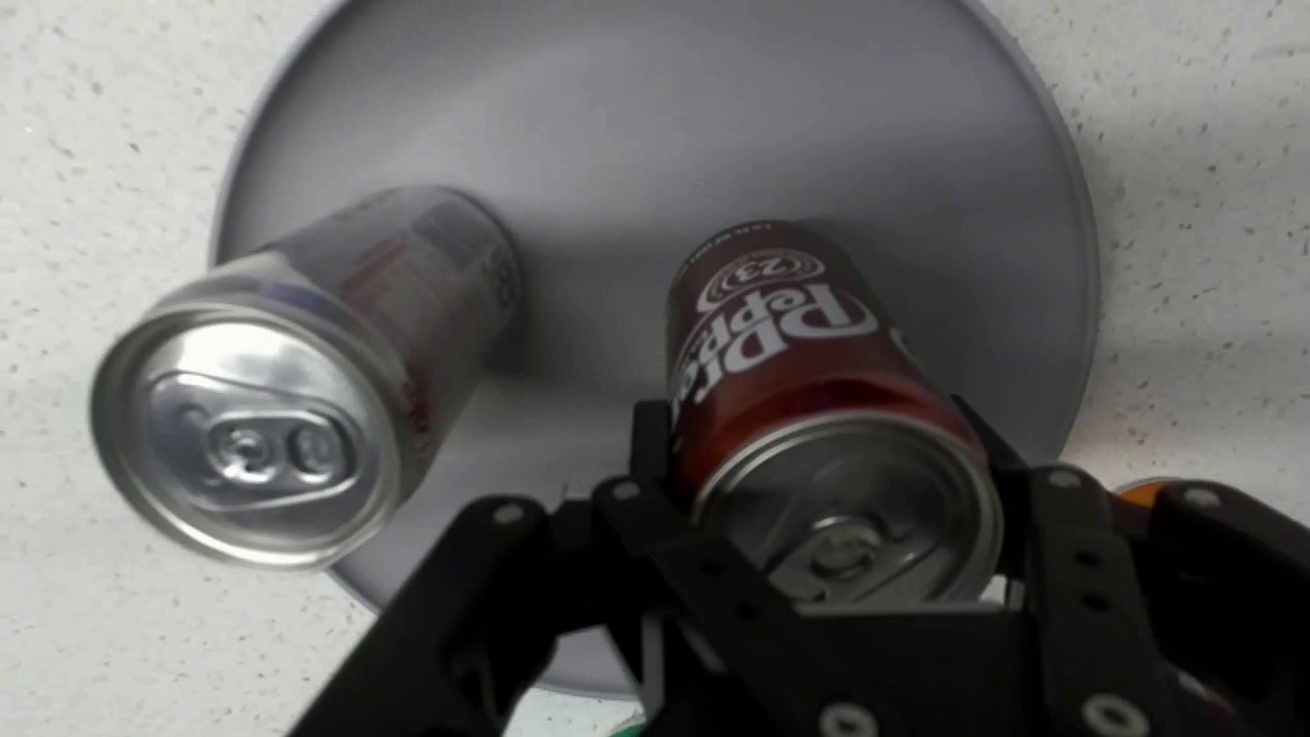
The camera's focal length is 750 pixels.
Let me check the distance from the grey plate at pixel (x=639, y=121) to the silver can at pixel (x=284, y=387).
Estimated: 12.4 cm.
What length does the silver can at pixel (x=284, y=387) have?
It's 10.6 cm long.
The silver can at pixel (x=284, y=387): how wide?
About 5.3 cm, judging by the image.
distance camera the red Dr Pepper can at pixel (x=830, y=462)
12.6 cm.
